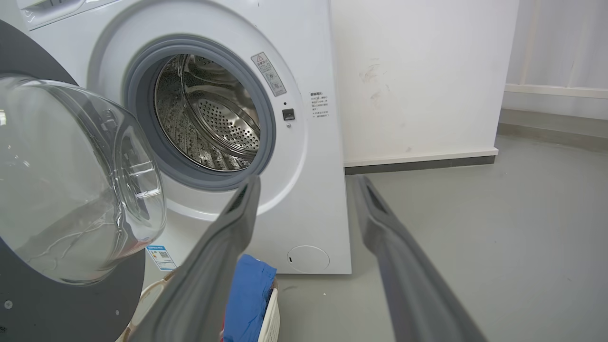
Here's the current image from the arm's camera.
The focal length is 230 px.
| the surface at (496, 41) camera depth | 0.825 m |
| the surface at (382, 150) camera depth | 1.086 m |
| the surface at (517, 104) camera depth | 1.315 m |
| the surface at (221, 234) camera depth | 0.079 m |
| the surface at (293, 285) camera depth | 0.671 m |
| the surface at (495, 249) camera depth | 0.665 m |
